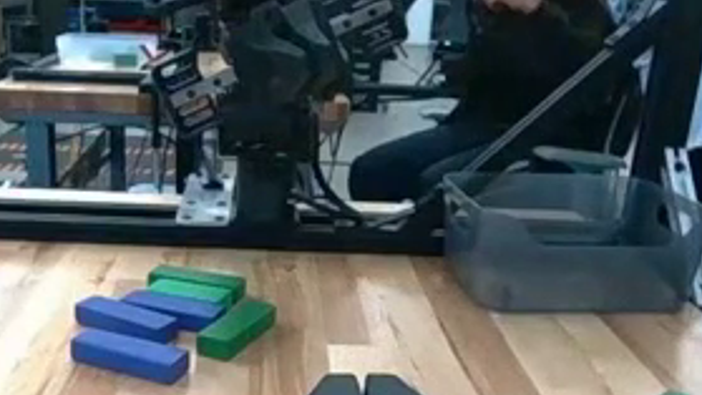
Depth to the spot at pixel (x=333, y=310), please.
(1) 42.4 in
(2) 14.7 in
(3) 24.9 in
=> 3
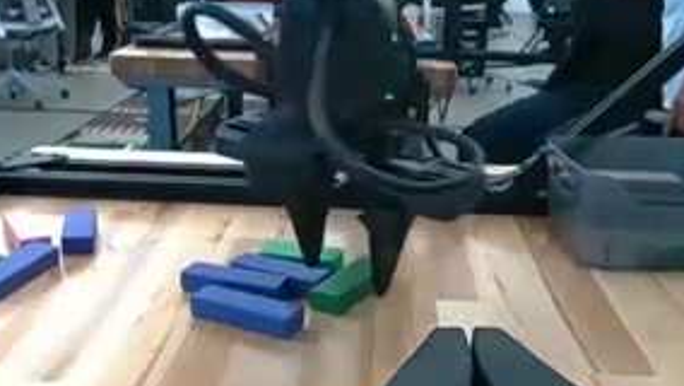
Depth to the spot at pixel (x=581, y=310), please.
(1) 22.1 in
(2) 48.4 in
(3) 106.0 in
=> 1
